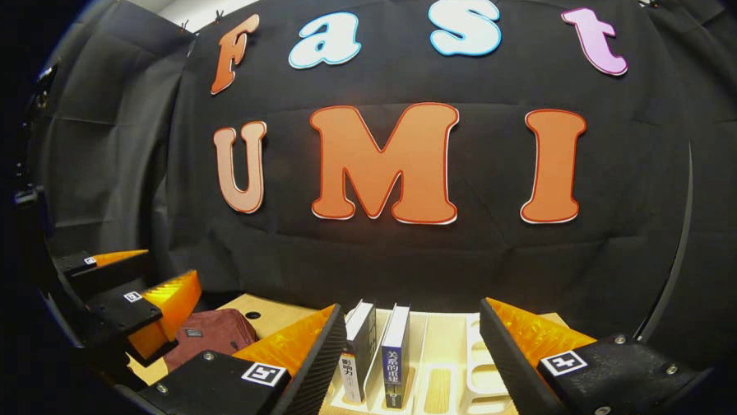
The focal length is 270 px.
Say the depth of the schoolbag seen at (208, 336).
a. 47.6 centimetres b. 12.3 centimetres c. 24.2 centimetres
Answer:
a
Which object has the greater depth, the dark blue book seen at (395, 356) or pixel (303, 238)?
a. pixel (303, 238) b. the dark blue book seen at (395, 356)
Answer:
a
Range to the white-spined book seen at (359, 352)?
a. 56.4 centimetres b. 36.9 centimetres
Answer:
b
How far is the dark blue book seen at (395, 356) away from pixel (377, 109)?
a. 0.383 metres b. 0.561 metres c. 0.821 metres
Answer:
b
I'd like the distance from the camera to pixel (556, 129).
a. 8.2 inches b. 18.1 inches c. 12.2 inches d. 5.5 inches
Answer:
b
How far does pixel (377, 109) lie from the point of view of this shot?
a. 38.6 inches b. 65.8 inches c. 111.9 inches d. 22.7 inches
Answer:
d
